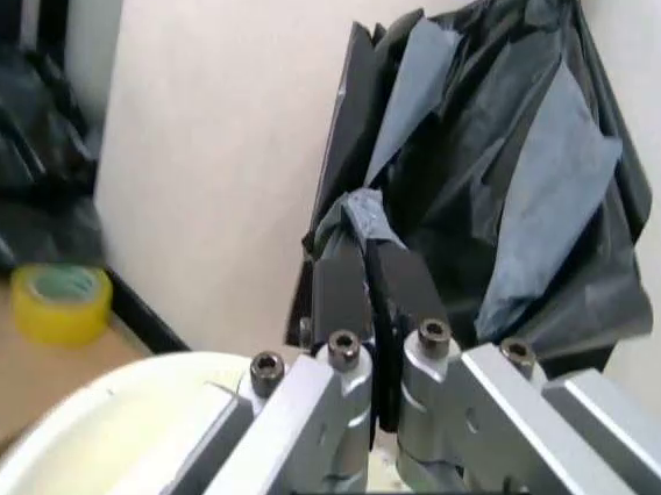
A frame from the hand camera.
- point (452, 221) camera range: 35 cm.
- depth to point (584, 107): 31 cm.
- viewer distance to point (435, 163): 36 cm.
